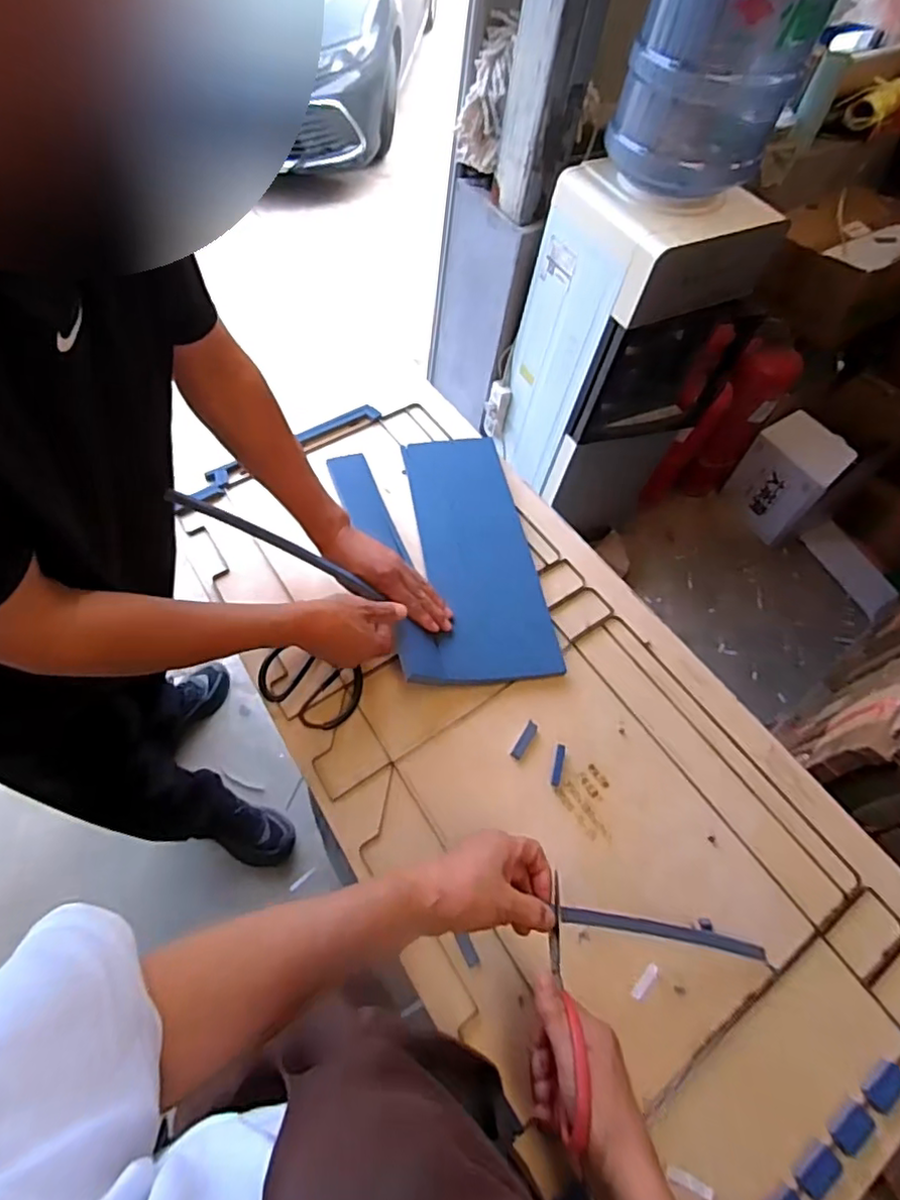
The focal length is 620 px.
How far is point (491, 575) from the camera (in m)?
0.829
